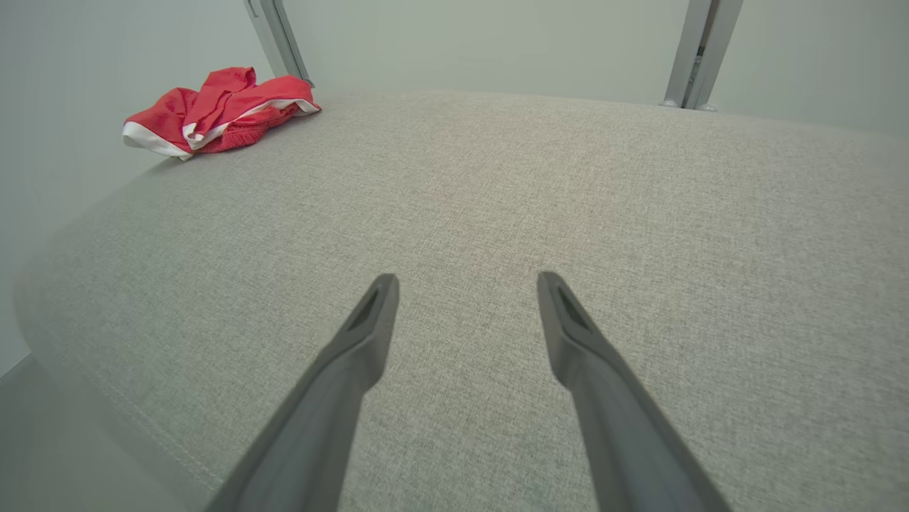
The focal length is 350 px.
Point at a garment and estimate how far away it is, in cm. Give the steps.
Location: (216, 119)
Endpoints: (123, 136), (310, 87)
Size in the image = sqrt((310 - 123)^2 + (136 - 87)^2) = 193 px
Physical size: about 21.1 cm
Distance = focal length * physical size / size in the image = 350 * 21.1 / 193 = 38.3 cm
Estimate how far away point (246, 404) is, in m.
0.200
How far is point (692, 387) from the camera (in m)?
0.161
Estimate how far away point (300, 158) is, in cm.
36.4
